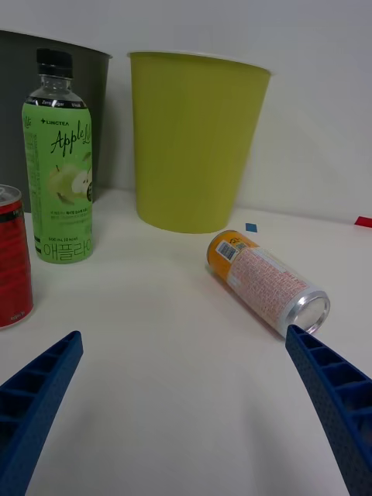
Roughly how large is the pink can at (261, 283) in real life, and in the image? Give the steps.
True size ≈ 14.0 cm
Endpoints: (208, 246), (320, 326)
Size in pixels = sqrt((320 - 208)^2 + (326 - 246)^2) = 138 px
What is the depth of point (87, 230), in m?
0.342
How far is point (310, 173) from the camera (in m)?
0.566
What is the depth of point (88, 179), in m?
0.320
